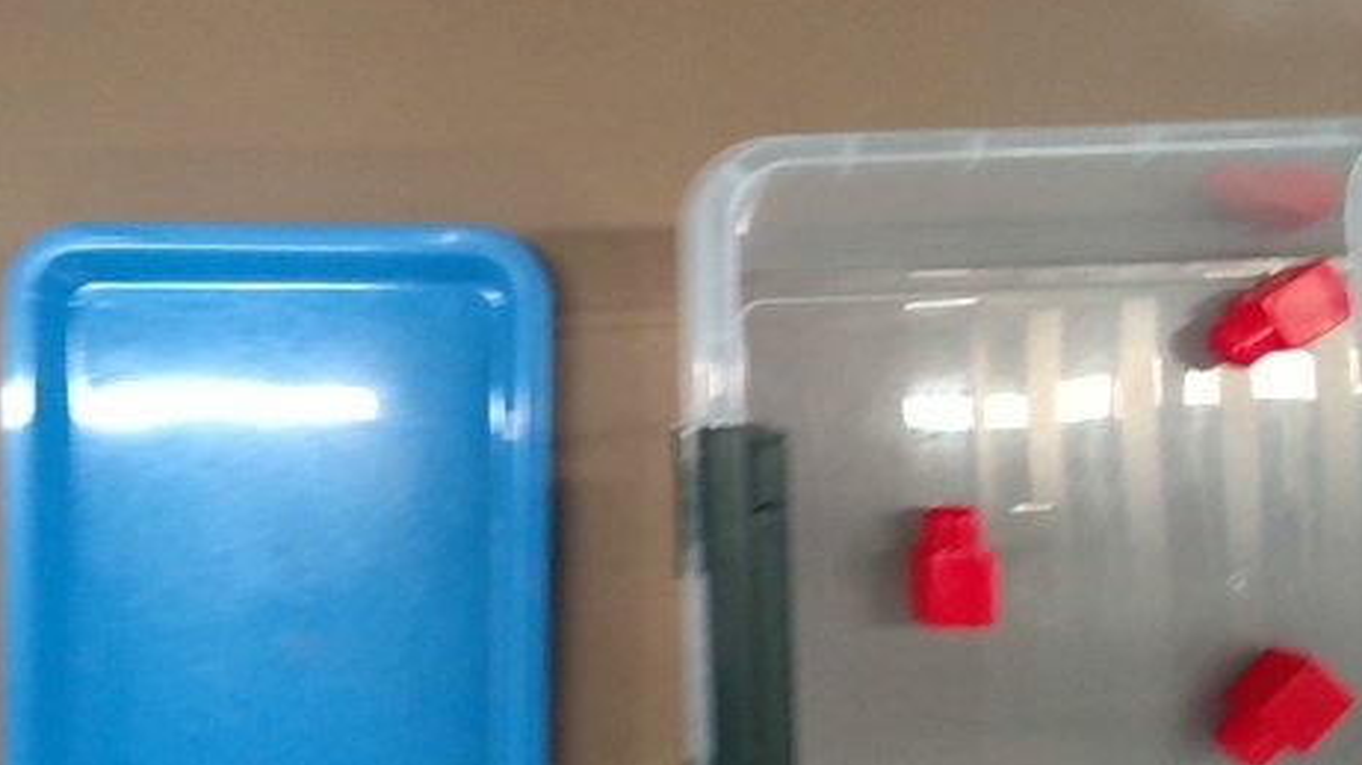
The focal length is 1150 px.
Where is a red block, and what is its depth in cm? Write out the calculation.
Pixel: (1289, 701)
Edges: (1231, 754), (1321, 664)
Span in pixels = √((1321 - 1231)² + (754 - 664)²) = 127 px
Physical span ≈ 5.8 cm
Distance = focal length × physical span / span in pixels = 1150 × 5.8 / 127 = 52.5 cm
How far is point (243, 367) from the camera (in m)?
0.576
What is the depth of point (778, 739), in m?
0.405
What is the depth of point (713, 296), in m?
0.406
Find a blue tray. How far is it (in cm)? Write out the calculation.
Pixel: (276, 435)
Edges: (4, 568), (545, 568)
Span in pixels = 545 - 4 = 541 px
Physical span ≈ 26.4 cm
Distance = focal length × physical span / span in pixels = 1150 × 26.4 / 541 = 56.1 cm
